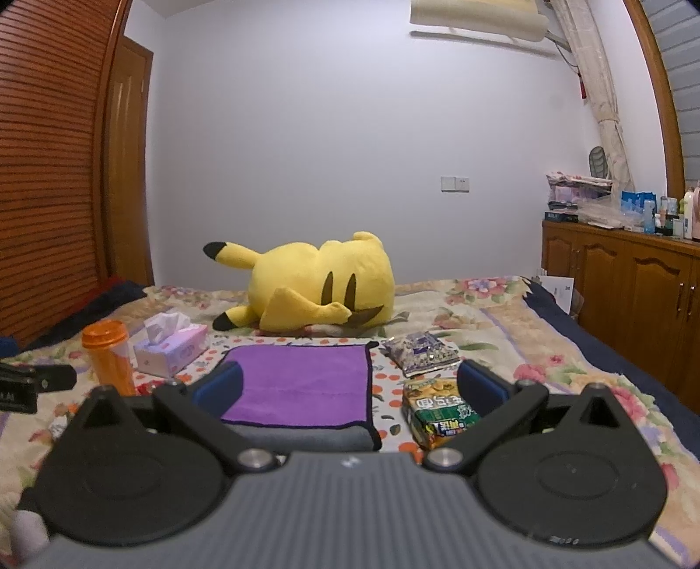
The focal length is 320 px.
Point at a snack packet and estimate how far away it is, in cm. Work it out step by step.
Position in the image: (419, 352)
Opposite edges: (392, 360), (447, 345)
Apparent size = sqrt((447 - 392)**2 + (360 - 345)**2) = 57 px
Actual size ~ 11.1 cm
Distance from the camera = focal length * actual size / apparent size = 320 * 11.1 / 57 = 62.3 cm
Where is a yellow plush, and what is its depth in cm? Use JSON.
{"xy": [300, 285], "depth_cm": 81.4}
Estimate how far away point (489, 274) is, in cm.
192.5
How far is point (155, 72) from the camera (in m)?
1.673
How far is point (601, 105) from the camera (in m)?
1.206
